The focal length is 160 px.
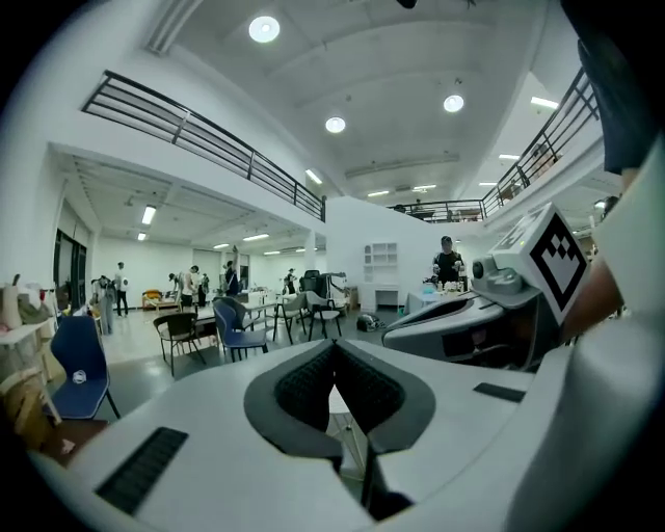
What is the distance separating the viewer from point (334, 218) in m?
5.478

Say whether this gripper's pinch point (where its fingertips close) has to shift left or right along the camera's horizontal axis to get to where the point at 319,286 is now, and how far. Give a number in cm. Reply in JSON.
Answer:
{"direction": "left", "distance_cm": 31.0}

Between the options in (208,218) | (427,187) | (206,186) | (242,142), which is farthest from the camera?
(427,187)

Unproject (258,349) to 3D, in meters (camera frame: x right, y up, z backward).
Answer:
(-1.106, -1.291, -2.034)

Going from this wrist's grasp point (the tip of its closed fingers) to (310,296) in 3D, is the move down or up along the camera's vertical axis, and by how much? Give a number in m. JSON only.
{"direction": "down", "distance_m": 0.522}

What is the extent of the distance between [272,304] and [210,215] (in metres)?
2.878

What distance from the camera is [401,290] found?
431.9cm

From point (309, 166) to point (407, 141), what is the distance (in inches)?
162.01

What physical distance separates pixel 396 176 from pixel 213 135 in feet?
26.518

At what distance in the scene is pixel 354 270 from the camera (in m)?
4.949

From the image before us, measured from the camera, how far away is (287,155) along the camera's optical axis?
4092 mm

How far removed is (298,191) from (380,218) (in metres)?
2.703

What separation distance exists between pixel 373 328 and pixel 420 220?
137.24 inches

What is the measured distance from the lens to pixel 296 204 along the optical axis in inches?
180.28

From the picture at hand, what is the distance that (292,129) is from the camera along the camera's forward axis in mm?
3901

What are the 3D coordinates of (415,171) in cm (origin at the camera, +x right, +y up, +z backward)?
(420.7, 466.1, -689.1)

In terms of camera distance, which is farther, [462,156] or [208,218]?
[462,156]

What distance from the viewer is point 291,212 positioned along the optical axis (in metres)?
3.946

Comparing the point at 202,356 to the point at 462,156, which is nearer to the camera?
the point at 202,356

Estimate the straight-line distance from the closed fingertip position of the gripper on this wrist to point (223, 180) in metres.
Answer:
3.173

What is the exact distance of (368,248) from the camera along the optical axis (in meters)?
4.806

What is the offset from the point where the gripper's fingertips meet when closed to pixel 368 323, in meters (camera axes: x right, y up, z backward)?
(0.660, -1.100, -2.714)

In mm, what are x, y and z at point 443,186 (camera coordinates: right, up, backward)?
(6604, 4580, -7781)

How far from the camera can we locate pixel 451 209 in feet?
18.000

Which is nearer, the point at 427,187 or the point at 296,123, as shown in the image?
the point at 296,123

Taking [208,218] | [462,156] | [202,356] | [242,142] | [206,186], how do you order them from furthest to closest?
[462,156], [208,218], [242,142], [206,186], [202,356]

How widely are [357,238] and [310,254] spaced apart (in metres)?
1.614
